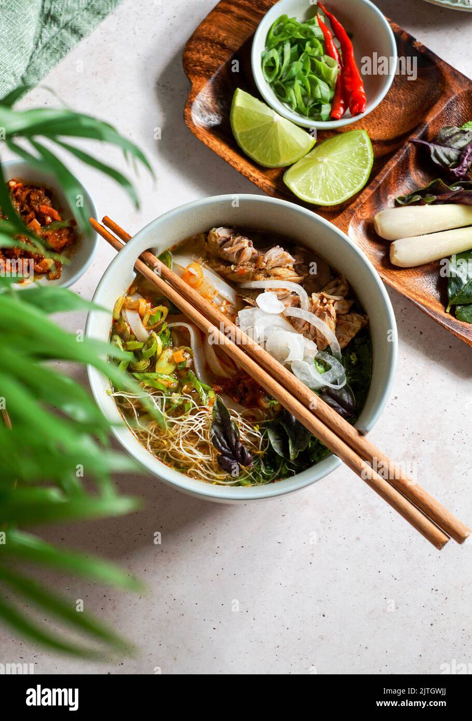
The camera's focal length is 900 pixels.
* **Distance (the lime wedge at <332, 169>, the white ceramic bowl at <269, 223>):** 2 in
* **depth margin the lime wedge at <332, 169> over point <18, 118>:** 8 in
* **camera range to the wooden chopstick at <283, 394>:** 16 in
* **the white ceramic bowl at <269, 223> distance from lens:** 18 in
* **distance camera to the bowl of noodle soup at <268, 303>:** 18 in
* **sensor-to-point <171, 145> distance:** 21 in
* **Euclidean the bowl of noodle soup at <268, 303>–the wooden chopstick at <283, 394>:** 2 in
